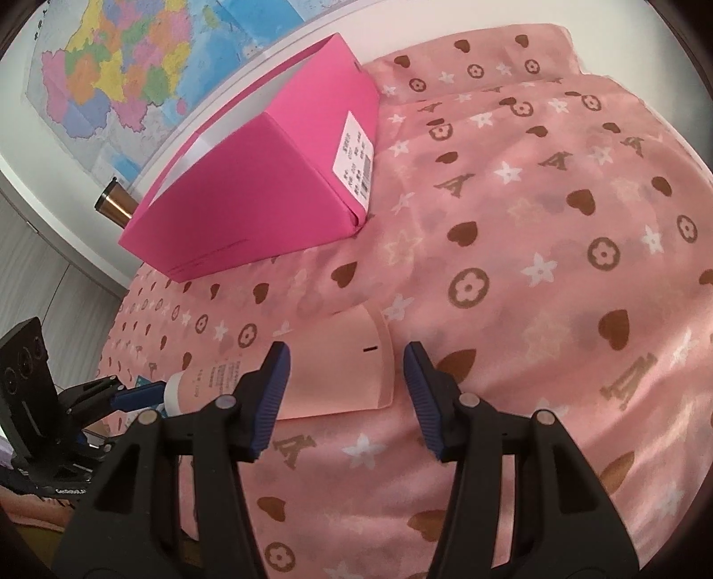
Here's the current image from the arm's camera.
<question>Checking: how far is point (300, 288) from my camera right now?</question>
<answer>18.9 cm</answer>
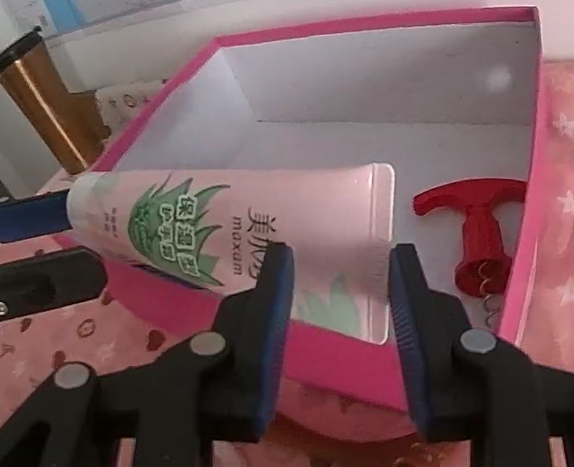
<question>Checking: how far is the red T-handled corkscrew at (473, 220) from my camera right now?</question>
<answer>26.2 cm</answer>
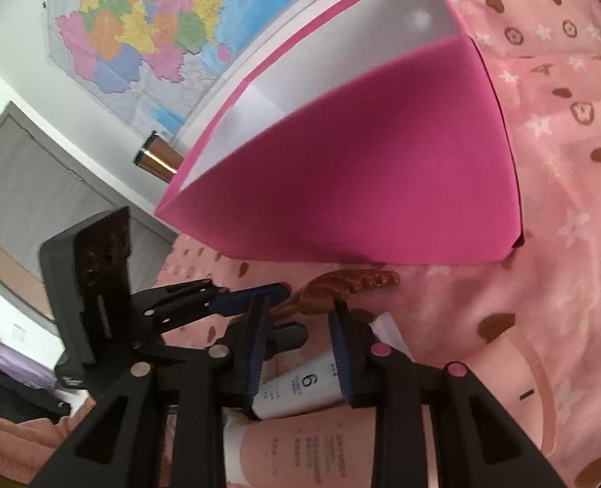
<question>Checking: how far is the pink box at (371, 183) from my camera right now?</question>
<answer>8.3 cm</answer>
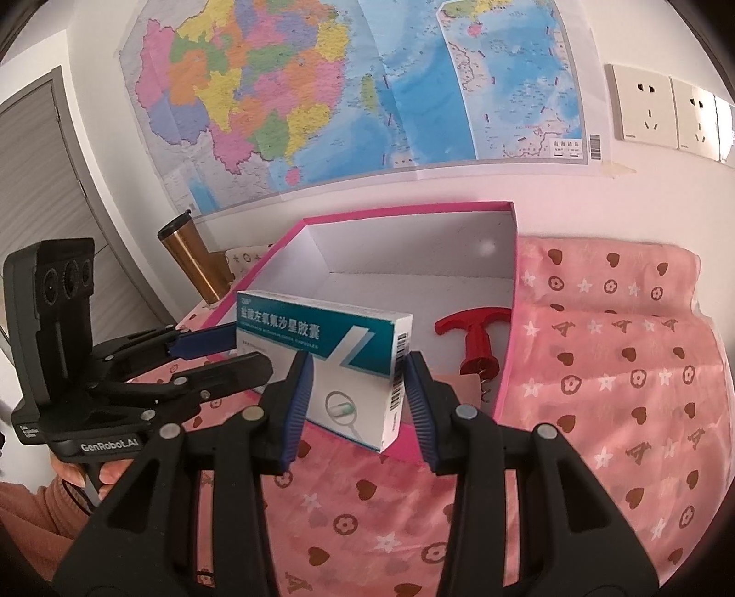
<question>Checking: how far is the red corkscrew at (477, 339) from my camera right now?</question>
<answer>24.3 cm</answer>
